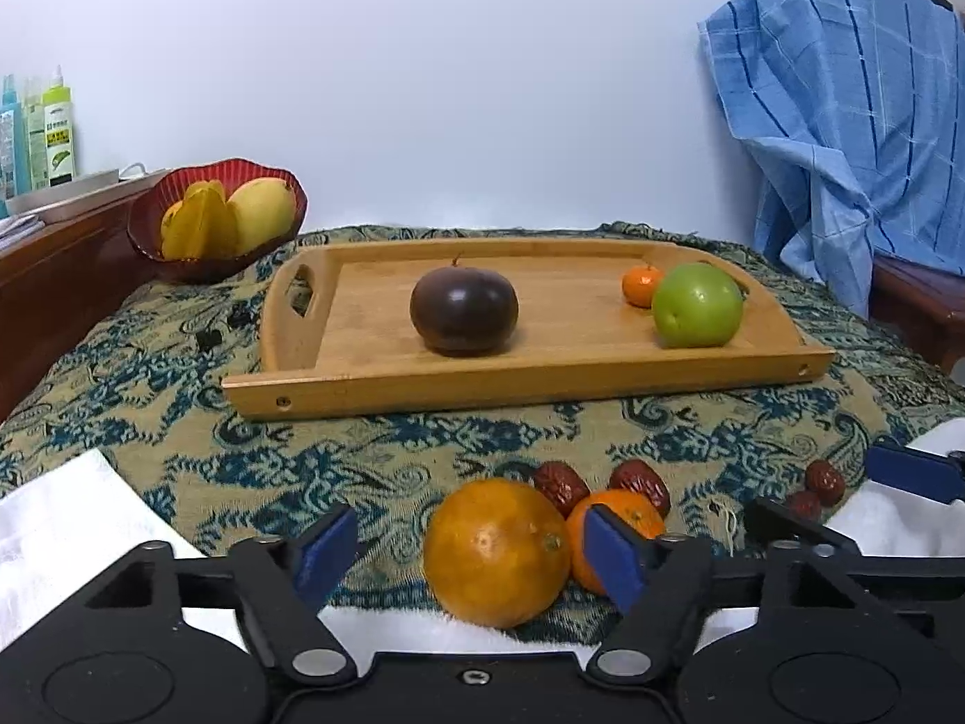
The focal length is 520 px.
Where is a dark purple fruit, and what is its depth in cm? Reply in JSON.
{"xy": [464, 310], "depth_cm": 29.1}
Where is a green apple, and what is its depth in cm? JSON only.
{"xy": [697, 305], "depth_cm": 29.3}
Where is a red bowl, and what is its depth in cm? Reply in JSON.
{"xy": [218, 269], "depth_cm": 49.0}
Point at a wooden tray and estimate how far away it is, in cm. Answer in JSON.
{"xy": [547, 380], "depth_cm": 27.5}
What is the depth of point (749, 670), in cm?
5.3
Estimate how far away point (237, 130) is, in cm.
67.1
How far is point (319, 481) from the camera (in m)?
0.232
